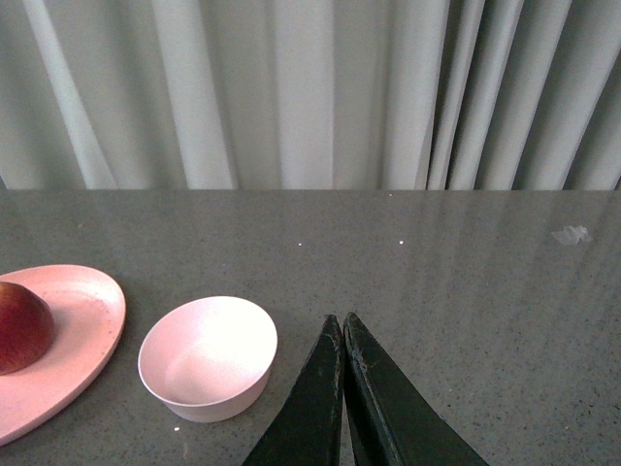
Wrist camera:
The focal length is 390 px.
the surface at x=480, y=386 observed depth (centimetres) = 35.2
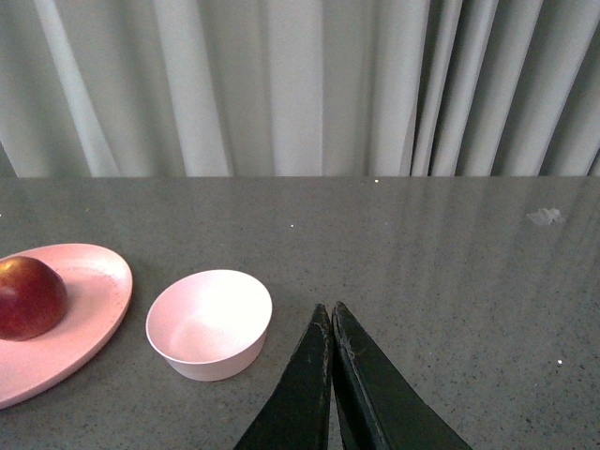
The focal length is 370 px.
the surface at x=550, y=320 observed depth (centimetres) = 40.5
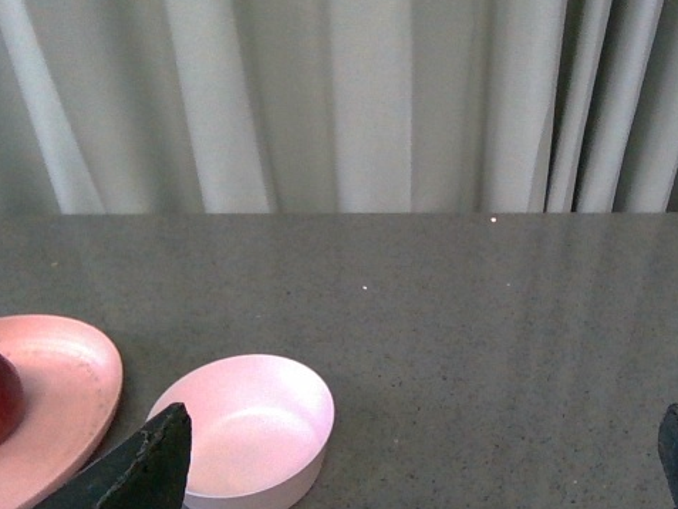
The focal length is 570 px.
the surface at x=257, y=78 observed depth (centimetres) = 67.3
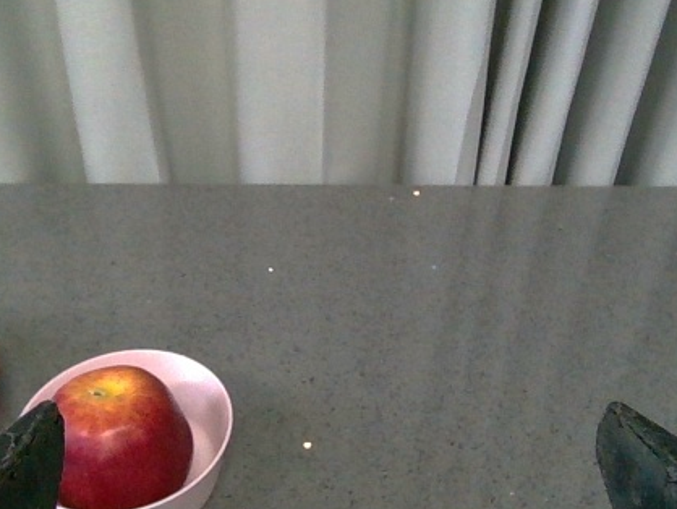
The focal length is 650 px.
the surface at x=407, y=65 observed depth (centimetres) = 67.7
